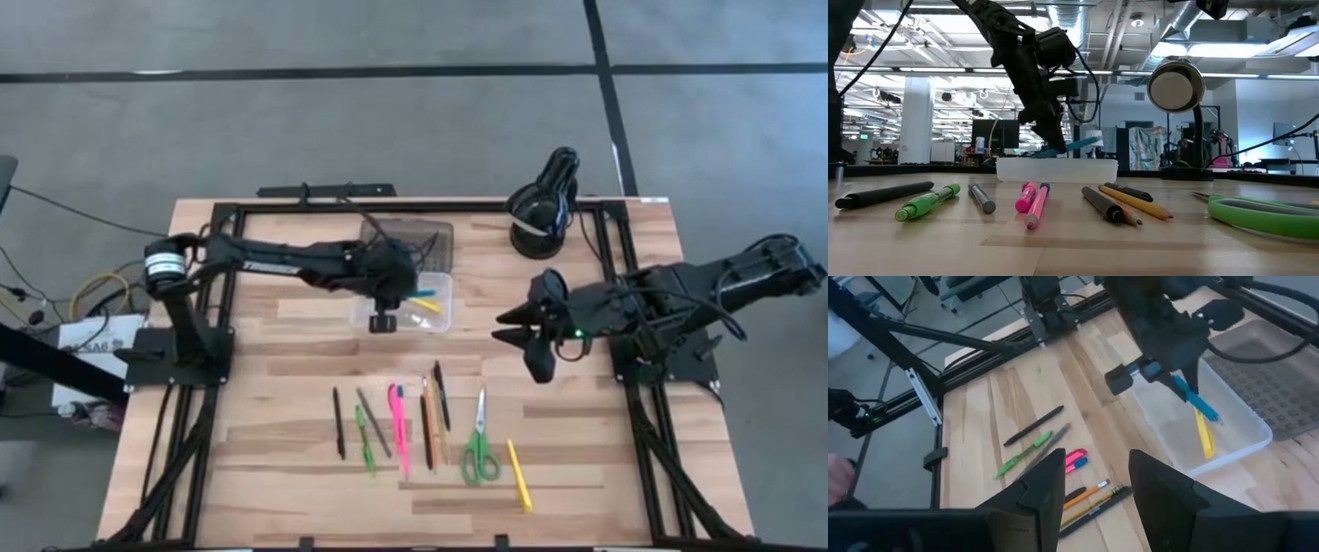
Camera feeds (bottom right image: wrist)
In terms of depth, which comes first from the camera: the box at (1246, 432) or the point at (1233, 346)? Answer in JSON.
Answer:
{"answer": "box at (1246, 432)"}
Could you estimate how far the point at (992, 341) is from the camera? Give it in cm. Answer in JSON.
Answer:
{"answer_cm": 64.5}
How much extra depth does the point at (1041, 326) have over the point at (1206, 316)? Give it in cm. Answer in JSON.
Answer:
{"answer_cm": 35.6}
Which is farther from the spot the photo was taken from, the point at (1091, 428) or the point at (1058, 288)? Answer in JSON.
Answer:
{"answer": "point at (1058, 288)"}
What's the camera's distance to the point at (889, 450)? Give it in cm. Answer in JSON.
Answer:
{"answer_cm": 208.4}
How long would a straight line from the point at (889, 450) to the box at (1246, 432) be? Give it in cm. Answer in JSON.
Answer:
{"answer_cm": 252.1}
